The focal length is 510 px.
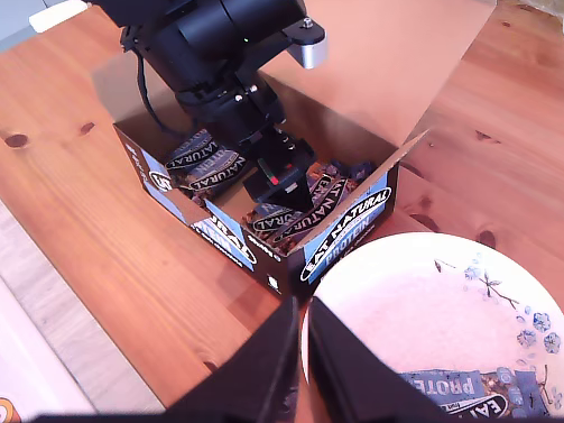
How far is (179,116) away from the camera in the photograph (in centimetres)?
55.7

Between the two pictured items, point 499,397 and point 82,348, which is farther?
point 82,348

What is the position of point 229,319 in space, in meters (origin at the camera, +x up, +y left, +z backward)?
(-0.092, 0.045, -0.438)

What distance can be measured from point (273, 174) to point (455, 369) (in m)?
0.200

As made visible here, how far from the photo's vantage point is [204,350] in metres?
0.423

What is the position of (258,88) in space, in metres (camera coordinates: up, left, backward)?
(0.090, 0.017, -0.369)

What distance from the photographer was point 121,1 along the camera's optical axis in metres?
0.290

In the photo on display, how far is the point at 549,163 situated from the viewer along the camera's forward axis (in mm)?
506

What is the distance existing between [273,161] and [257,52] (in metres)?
0.077

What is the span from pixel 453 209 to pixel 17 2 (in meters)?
1.876

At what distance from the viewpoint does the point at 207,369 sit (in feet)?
1.353

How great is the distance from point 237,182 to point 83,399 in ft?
0.792

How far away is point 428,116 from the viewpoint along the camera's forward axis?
56.7 centimetres

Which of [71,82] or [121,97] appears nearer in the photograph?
[121,97]

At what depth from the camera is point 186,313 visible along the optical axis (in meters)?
0.446

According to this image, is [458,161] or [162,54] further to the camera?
[458,161]

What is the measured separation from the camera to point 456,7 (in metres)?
0.438

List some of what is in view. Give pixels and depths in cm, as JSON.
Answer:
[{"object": "plate", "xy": [377, 304], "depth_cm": 41.8}]
